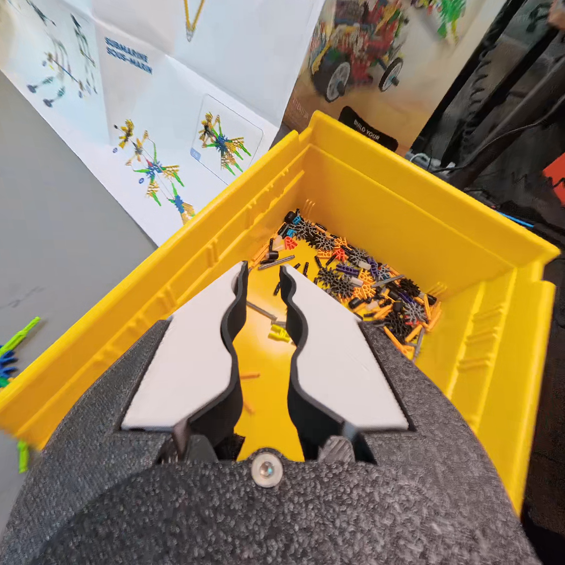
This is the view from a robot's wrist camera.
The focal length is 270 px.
Measured from the camera, point <281, 77> is 7.9 in away.
Seen from the camera, point <321, 331> lies at a depth of 3.6 in.
Looking through the camera, point <116, 122> is about 11.3 in away.
In this photo, of point <188, 510> and point <538, 270>, the one closer to the camera is point <188, 510>.
